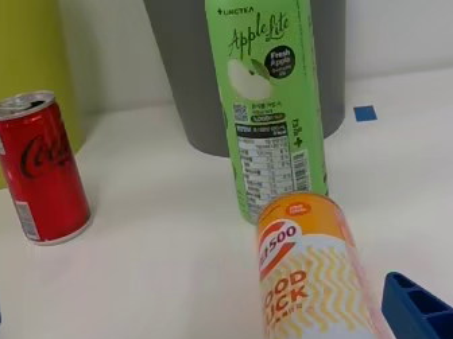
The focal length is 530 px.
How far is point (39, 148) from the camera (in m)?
0.364
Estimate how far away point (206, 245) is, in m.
0.355
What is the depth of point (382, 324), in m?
0.208
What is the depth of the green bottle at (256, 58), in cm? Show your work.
Real span ≈ 6.0 cm
Edge pixels: (214, 65), (313, 50)
Span in the image = √((313 - 214)² + (65 - 50)²) = 100 px
Depth = focal length · real span / span in the image = 530 · 6.0 / 100 = 31.8 cm
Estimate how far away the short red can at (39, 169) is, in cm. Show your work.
Real span ≈ 11.3 cm
Edge pixels: (15, 96), (64, 240)
Span in the image = √((64 - 15)² + (240 - 96)²) = 152 px
Depth = focal length · real span / span in the image = 530 · 11.3 / 152 = 39.4 cm
